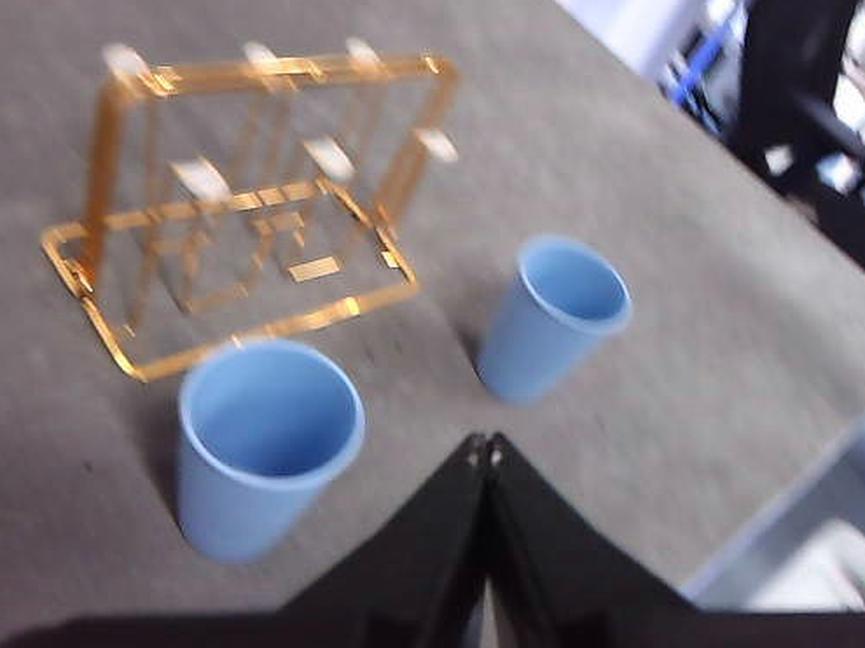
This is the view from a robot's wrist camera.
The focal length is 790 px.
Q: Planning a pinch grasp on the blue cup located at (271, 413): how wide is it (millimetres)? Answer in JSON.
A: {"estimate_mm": 108}
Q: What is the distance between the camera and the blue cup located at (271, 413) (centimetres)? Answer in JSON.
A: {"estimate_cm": 42.7}
